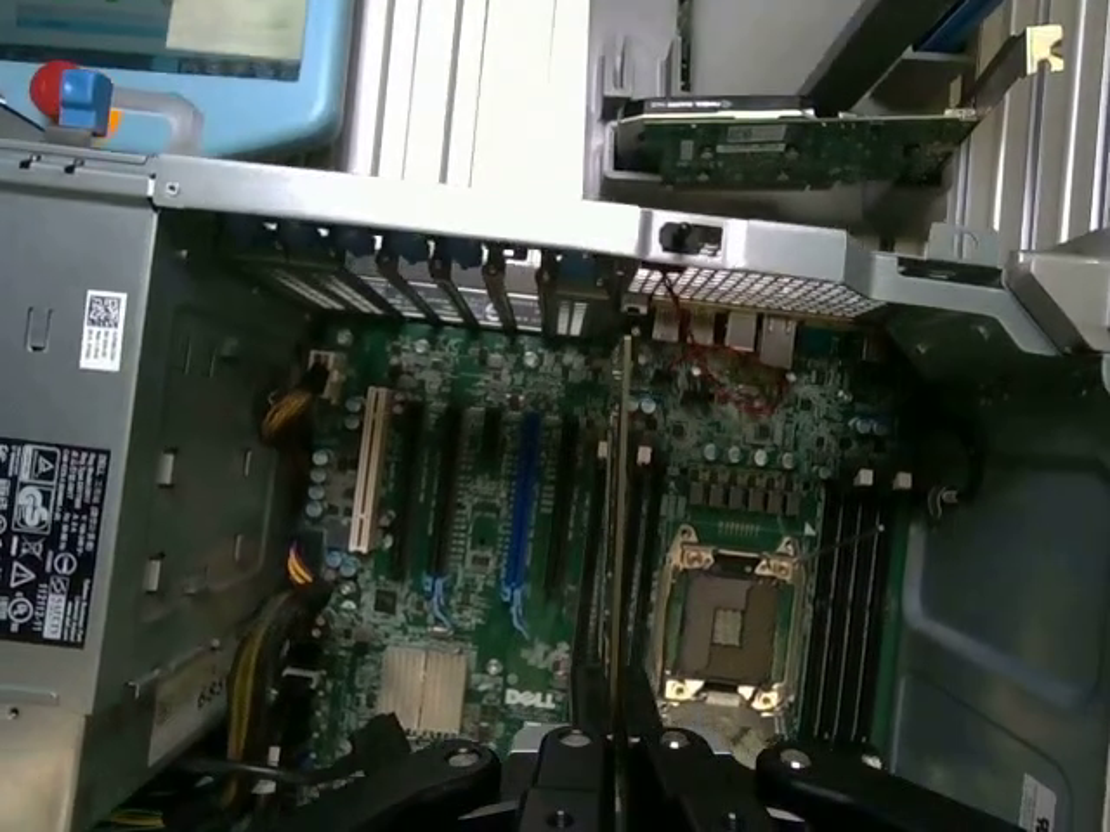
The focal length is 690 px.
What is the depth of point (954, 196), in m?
0.392
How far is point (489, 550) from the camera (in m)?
0.367
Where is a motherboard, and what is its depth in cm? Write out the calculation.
Location: (457, 515)
Edges: (299, 541), (883, 531)
Apparent size = √((883 − 299)² + (541 − 531)²) = 584 px
Real size ≈ 31.0 cm
Depth = focal length × real size / apparent size = 690 × 31.0 / 584 = 36.6 cm
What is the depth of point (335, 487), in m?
0.366
